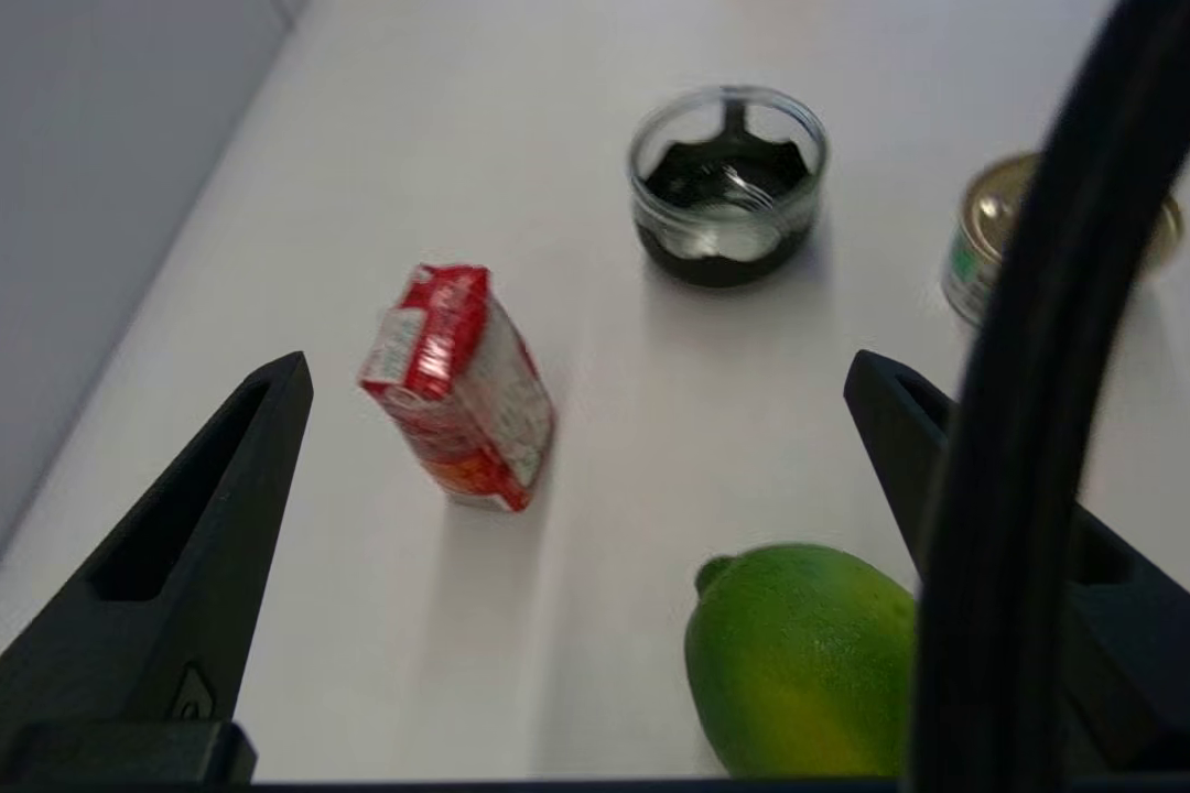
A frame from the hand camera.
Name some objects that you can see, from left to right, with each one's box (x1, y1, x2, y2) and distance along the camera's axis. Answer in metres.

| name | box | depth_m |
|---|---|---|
| red juice box | [359, 264, 554, 511] | 0.213 |
| clear glass bowl | [628, 86, 827, 286] | 0.305 |
| green fruit | [685, 544, 915, 776] | 0.171 |
| small tin can | [942, 153, 1183, 325] | 0.255 |

